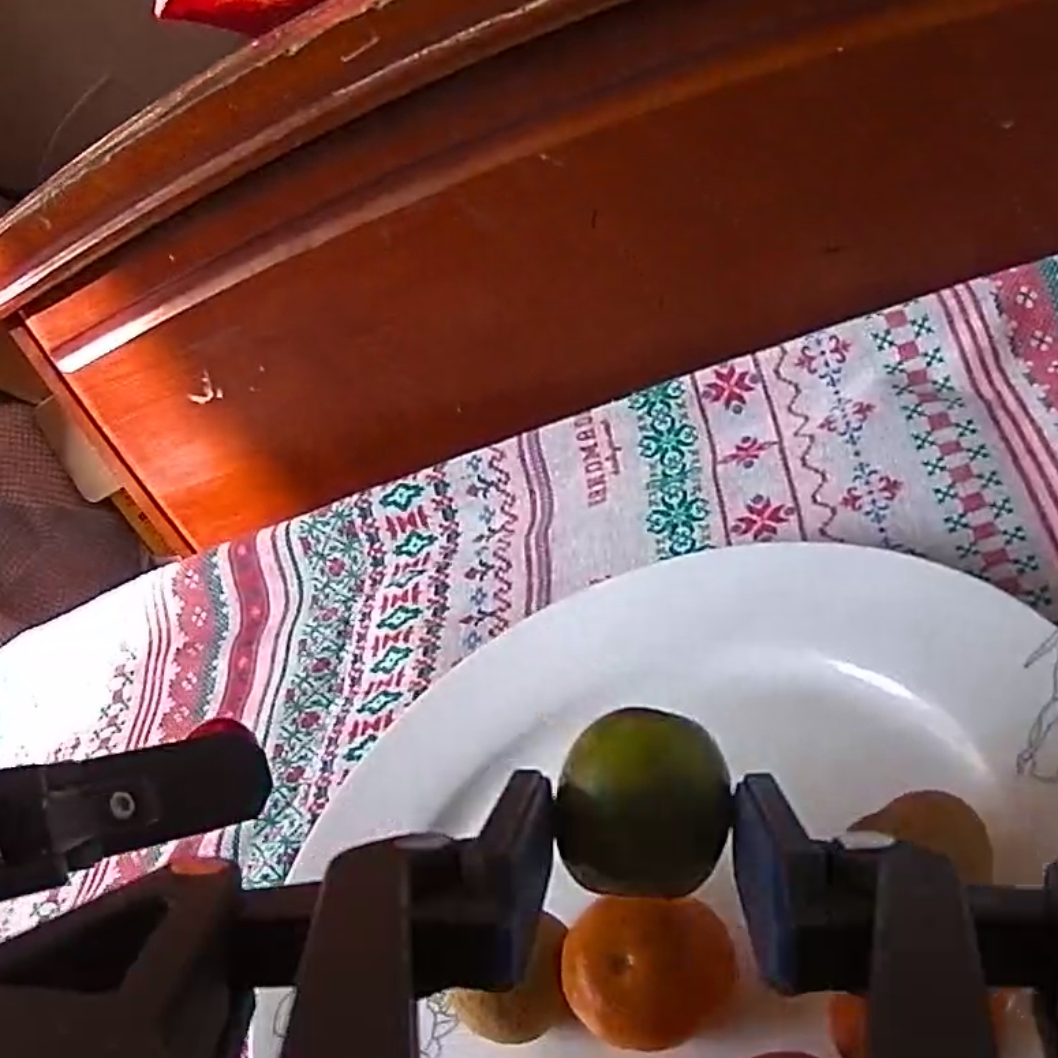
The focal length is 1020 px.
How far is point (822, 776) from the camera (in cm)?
21.8
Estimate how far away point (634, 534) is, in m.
0.306
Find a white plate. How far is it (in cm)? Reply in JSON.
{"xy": [866, 677], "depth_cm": 22.9}
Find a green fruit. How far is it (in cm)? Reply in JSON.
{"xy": [646, 788], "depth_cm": 13.5}
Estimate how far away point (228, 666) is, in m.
0.343
